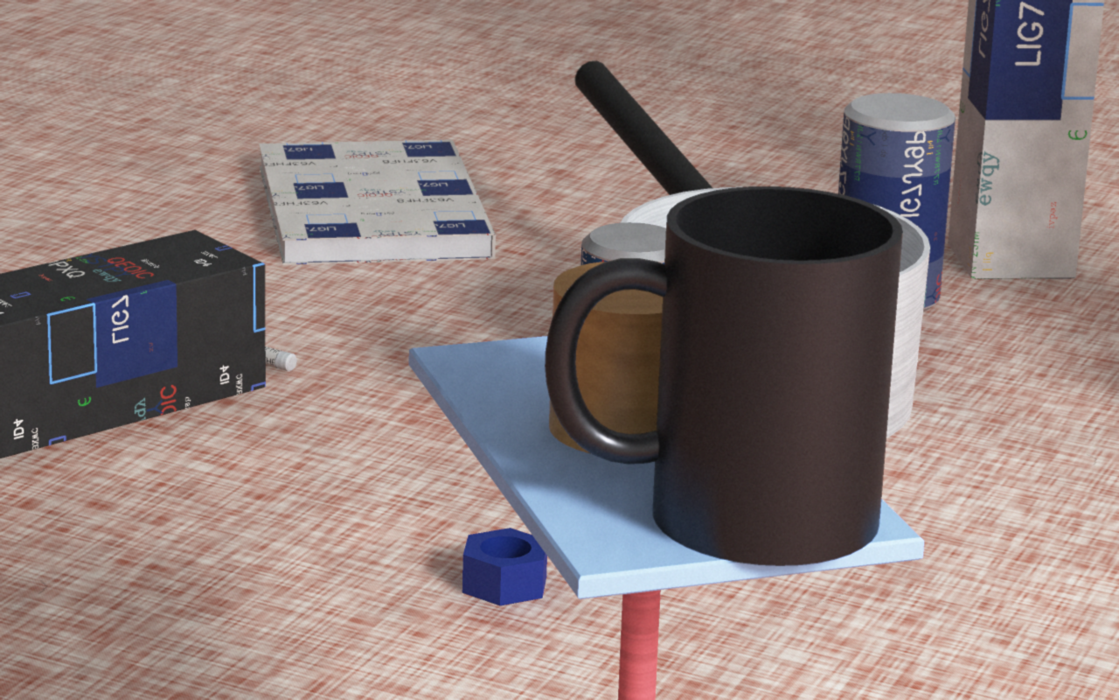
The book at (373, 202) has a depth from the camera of 6.2 ft.
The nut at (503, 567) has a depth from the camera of 4.5 ft.
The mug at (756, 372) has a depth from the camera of 3.0 ft.
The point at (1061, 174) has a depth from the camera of 5.9 ft.
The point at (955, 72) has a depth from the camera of 7.4 ft.
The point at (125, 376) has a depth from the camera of 5.1 ft.
